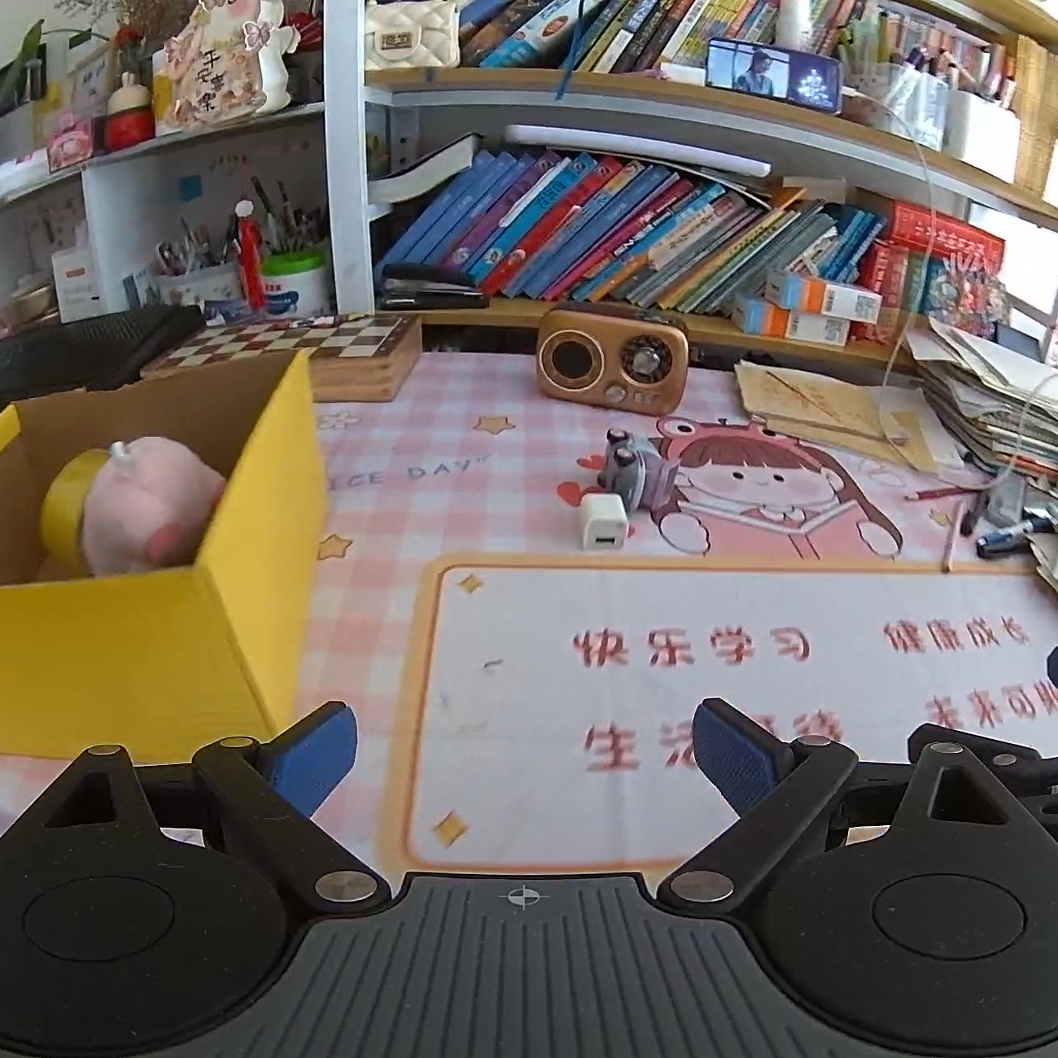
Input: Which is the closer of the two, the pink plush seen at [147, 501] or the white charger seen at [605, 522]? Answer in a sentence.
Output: It looks like the pink plush is nearer.
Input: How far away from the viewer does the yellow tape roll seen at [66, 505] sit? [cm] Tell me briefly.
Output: Looks like 29.1 cm.
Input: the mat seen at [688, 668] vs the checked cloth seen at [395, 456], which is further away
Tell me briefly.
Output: the checked cloth
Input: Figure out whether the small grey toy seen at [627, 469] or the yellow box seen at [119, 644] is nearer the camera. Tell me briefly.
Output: The yellow box, by the look of it.
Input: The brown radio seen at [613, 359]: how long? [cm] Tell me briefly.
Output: About 14.0 cm.
